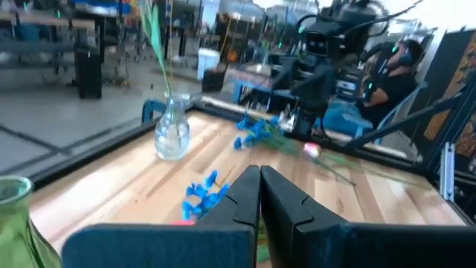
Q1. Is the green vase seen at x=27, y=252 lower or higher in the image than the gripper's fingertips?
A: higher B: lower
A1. B

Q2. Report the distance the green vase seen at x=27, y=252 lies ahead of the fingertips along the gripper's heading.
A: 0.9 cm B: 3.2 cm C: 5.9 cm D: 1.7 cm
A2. C

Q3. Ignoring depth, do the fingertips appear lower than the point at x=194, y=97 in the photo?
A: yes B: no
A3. A

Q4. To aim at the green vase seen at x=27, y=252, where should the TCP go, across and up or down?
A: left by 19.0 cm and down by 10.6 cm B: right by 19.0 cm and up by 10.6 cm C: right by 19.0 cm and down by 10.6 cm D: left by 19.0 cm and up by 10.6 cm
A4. A

